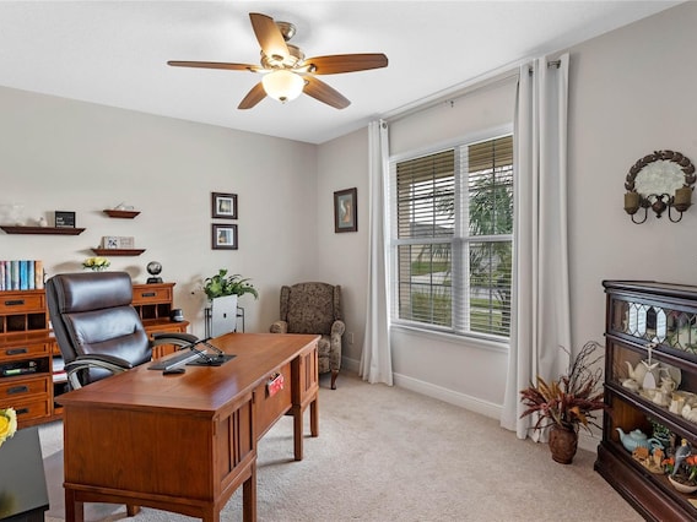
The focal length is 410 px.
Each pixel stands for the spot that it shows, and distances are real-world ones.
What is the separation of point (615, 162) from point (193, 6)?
8.83 ft

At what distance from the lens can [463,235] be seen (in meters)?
3.64

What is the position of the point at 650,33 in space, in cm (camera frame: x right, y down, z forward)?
(179, -134, 243)

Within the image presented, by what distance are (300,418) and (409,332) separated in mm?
1775

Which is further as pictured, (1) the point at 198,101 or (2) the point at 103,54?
(1) the point at 198,101

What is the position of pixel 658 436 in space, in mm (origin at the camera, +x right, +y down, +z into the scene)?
(1700, 966, 2260)

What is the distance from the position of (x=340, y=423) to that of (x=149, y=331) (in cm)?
182

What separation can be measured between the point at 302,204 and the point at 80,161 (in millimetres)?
2335

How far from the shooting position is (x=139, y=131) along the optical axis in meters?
3.99

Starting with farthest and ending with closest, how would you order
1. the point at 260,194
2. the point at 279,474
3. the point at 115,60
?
1. the point at 260,194
2. the point at 115,60
3. the point at 279,474

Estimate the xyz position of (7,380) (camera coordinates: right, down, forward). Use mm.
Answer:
(-2461, 865, 2976)

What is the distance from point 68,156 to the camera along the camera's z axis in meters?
3.64

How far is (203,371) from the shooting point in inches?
80.4

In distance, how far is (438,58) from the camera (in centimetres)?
293

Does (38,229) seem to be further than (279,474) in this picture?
Yes

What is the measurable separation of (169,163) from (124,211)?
69cm

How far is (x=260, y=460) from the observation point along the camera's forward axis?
8.73ft

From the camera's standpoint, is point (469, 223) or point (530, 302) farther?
point (469, 223)

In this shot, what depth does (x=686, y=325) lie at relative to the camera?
77.4 inches

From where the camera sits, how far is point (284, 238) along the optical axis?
4.98 metres

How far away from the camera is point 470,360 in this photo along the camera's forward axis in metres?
3.54

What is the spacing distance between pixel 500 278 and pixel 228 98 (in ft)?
9.27

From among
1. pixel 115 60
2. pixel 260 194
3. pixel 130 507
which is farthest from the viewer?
pixel 260 194
